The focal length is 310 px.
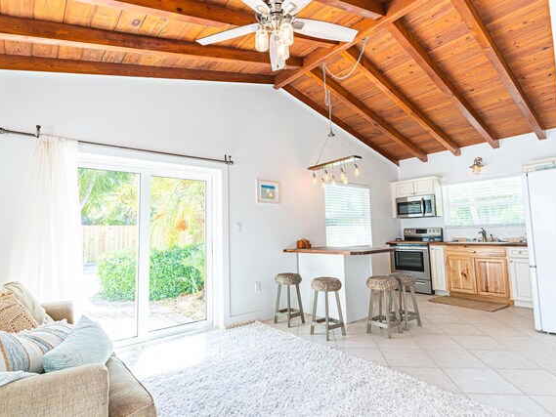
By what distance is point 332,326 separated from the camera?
346cm

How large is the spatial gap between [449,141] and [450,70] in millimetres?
1710

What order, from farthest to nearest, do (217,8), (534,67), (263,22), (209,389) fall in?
(534,67) → (217,8) → (209,389) → (263,22)

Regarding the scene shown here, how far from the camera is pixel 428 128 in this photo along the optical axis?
4981 mm

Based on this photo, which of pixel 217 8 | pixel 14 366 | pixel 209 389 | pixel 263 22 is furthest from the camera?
pixel 217 8

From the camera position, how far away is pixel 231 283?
4020 millimetres

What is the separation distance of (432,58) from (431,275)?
3.56 m

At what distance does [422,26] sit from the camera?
337 centimetres

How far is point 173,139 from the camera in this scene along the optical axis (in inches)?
148

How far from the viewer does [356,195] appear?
19.2 ft

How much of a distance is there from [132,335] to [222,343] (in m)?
1.01

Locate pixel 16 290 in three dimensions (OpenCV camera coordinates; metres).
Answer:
(-1.76, 0.55, 2.10)

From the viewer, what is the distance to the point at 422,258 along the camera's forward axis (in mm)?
5609

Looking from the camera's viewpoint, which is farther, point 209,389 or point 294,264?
point 294,264

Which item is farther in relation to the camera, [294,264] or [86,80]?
[294,264]

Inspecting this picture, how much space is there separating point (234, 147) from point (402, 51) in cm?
241

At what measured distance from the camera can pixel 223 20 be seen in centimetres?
281

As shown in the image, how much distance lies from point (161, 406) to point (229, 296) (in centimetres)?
186

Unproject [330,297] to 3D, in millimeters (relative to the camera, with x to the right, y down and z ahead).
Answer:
(682, 1150, 4042)

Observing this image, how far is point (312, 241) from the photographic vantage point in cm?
496

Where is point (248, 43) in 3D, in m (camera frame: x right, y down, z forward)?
(-0.33, -1.88, 3.56)

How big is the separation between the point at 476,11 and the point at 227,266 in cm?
385
